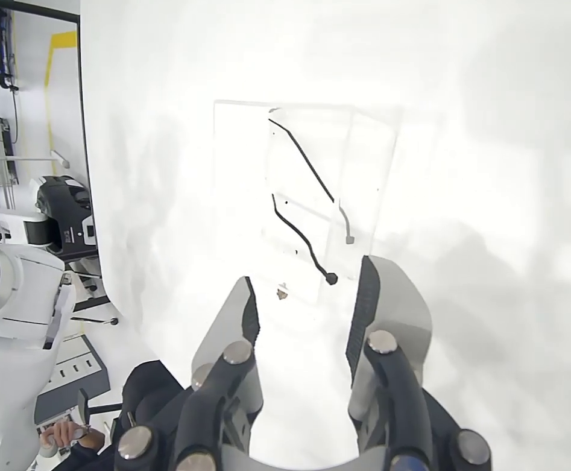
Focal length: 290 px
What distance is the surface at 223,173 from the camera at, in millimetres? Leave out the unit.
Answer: 250
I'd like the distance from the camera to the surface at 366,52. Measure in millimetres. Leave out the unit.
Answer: 152
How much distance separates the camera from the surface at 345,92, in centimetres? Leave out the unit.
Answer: 16.4
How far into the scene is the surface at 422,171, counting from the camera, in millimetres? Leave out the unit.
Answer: 141
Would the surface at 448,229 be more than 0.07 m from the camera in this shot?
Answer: Yes
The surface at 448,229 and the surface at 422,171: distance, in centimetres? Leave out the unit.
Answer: 3.1
